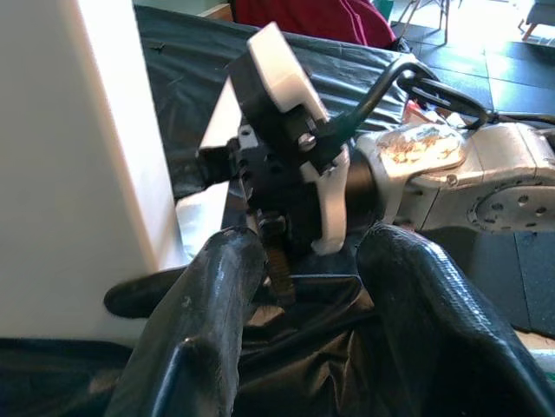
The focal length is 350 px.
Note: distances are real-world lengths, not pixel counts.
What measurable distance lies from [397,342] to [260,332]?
14.2cm

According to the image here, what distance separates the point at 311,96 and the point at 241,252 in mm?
79

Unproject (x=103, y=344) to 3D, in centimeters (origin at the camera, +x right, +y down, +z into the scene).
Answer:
(-10.1, 7.8, 19.7)

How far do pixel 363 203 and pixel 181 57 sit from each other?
0.362 meters

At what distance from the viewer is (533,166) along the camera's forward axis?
0.182 metres

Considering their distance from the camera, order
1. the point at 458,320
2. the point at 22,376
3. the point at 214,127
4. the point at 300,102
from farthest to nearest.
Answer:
the point at 214,127
the point at 22,376
the point at 300,102
the point at 458,320

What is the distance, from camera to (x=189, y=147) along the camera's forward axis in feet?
1.039

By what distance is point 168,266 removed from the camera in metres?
0.180

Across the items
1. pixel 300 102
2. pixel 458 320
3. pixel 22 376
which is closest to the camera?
pixel 458 320

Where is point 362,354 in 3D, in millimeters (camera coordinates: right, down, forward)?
(50, 90, 214)

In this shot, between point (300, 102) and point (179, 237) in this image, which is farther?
point (179, 237)

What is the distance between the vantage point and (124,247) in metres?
0.150

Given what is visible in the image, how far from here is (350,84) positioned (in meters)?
0.446

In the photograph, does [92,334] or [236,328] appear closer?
[236,328]

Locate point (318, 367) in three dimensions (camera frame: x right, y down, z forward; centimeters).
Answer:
(2.1, 9.3, 20.3)

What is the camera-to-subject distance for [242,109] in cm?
13.9

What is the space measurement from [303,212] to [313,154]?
36 mm

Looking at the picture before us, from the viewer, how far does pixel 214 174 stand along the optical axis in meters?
0.227

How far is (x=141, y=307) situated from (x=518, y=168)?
7.99 inches

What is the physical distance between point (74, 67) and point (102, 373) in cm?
16.1

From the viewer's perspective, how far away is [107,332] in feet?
0.646

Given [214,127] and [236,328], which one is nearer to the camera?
[236,328]

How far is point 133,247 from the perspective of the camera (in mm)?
151
